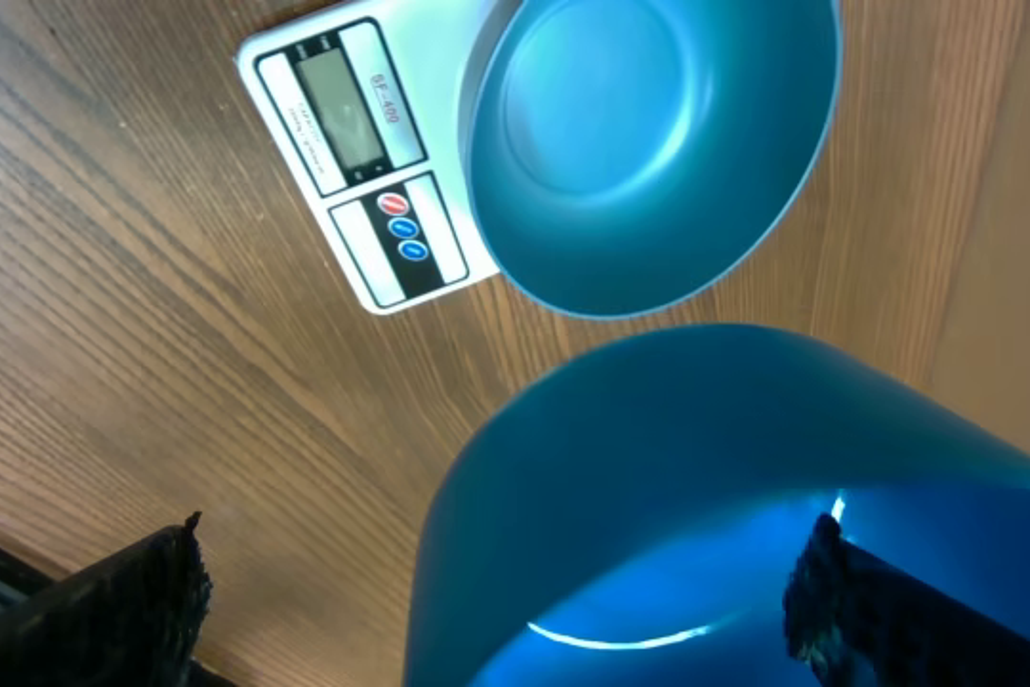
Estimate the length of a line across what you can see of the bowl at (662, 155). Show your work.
Real span ≈ 15.7 cm
Opposite edges: (470, 159), (815, 159)
Apparent span = 815 - 470 = 345 px
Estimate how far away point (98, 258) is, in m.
0.293
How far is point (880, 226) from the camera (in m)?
0.492
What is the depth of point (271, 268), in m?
0.328
